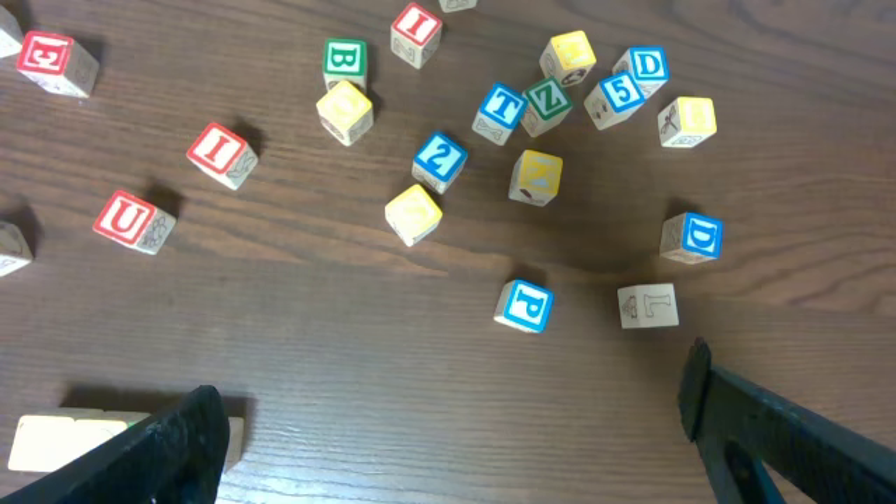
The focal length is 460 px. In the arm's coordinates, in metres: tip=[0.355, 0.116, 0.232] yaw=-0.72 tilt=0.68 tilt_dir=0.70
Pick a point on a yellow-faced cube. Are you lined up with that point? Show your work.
Yellow-faced cube: pixel (343, 107)
Going straight down, the gripper lands at: (406, 378)
Offset right in the image: about -0.051 m
Offset up in the image: about 0.191 m
Image right, in the arm's axes = (cos(yaw), sin(yaw)) = (cos(-0.72), sin(-0.72)) = (0.752, -0.659)
Image up, in the arm's axes = (-sin(yaw), cos(yaw)) = (0.659, 0.752)
Move = offset right * image right + offset up * image up = -0.051 * (0.752, -0.659) + 0.191 * (0.659, 0.752) = (0.088, 0.177) m
New position = tip + move = (0.355, 0.116) + (0.088, 0.177) = (0.443, 0.293) m
Distance to move = sqrt(0.088^2 + 0.177^2) = 0.198 m
Lined up (within 0.02 m)? 0.198 >= 0.02, so no
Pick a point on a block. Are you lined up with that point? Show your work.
Block: pixel (58, 63)
Going straight down, the gripper lands at: (406, 378)
Offset right in the image: about -0.246 m
Offset up in the image: about 0.210 m
Image right, in the arm's axes = (cos(yaw), sin(yaw)) = (cos(-0.72), sin(-0.72)) = (0.752, -0.659)
Image up, in the arm's axes = (-sin(yaw), cos(yaw)) = (0.659, 0.752)
Move = offset right * image right + offset up * image up = -0.246 * (0.752, -0.659) + 0.210 * (0.659, 0.752) = (-0.047, 0.320) m
New position = tip + move = (0.355, 0.116) + (-0.047, 0.320) = (0.308, 0.436) m
Distance to move = sqrt((-0.047)^2 + 0.320^2) = 0.323 m
Lined up (within 0.02 m)? 0.323 >= 0.02, so no
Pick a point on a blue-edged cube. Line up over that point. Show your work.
Blue-edged cube: pixel (527, 300)
Going straight down, the gripper lands at: (406, 378)
Offset right in the image: about 0.081 m
Offset up in the image: about 0.054 m
Image right, in the arm's axes = (cos(yaw), sin(yaw)) = (cos(-0.72), sin(-0.72)) = (0.752, -0.659)
Image up, in the arm's axes = (-sin(yaw), cos(yaw)) = (0.659, 0.752)
Move = offset right * image right + offset up * image up = 0.081 * (0.752, -0.659) + 0.054 * (0.659, 0.752) = (0.096, -0.013) m
New position = tip + move = (0.355, 0.116) + (0.096, -0.013) = (0.451, 0.103) m
Distance to move = sqrt(0.096^2 + (-0.013)^2) = 0.097 m
Already lined up (within 0.02 m)? 0.097 >= 0.02, so no
